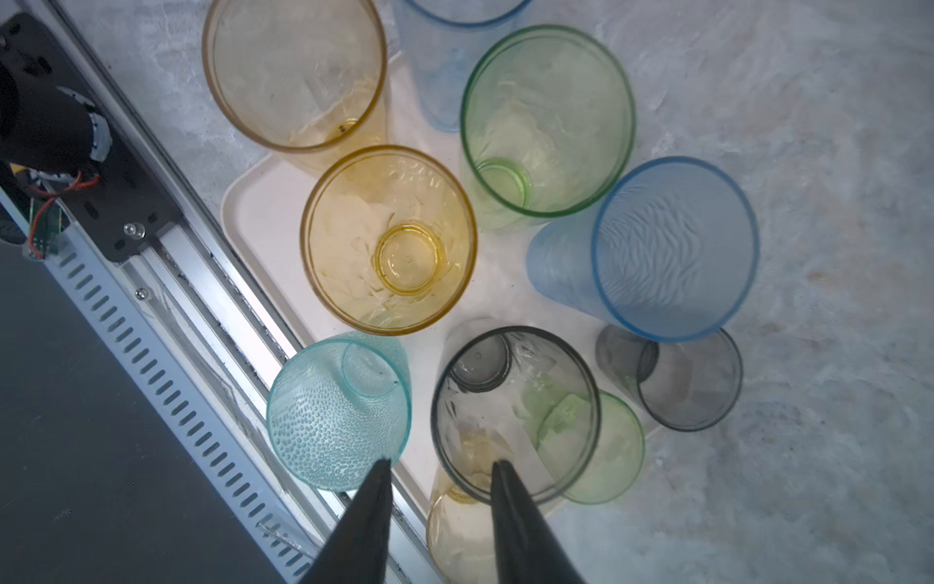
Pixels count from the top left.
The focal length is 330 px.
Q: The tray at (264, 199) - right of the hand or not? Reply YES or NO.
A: NO
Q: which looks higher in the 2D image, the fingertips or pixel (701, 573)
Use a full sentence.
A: The fingertips are higher in the 2D image.
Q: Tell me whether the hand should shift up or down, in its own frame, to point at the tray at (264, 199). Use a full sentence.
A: In the end effector's frame, pointing straight at the tray at (264, 199) requires the gripper to move up.
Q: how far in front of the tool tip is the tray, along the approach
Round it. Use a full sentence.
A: The forward distance from the fingertips along the gripper's axis to the tray is 23 cm.
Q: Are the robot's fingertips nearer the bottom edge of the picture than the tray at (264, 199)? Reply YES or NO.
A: YES.
